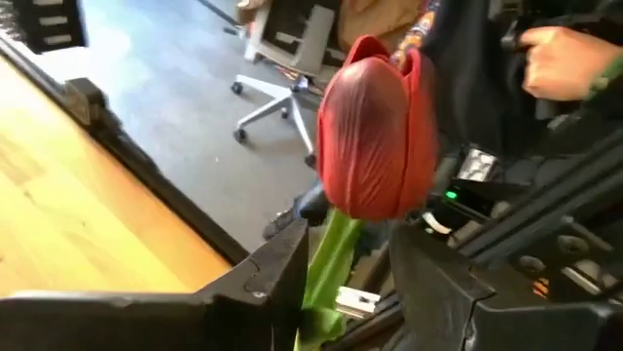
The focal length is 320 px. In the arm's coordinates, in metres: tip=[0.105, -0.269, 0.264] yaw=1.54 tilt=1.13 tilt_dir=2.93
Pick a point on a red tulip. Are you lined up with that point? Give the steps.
Red tulip: at (378, 127)
Going straight down, the gripper lands at: (343, 233)
Error right in the picture ≈ -0.007 m (measured in the arm's xy plane; from this camera angle, the point appears right of the landing spot)
Error up in the picture ≈ 0.009 m
Picture right, in the arm's axes = (cos(yaw), sin(yaw)) = (cos(1.54), sin(1.54)) = (0.031, 1.000)
Picture up, in the arm's axes = (-sin(yaw), cos(yaw)) = (-1.000, 0.031)
Move = error right × picture right + error up × picture up = -0.007 × (0.031, 1.000) + 0.009 × (-1.000, 0.031) = (-0.009, -0.007) m
Target = tip + move = (0.105, -0.269) + (-0.009, -0.007) = (0.096, -0.276) m
Distance to move = √((-0.009)² + (-0.007)²) = 0.011 m
Lined up (within 0.02 m)? 0.011 < 0.02, so yes
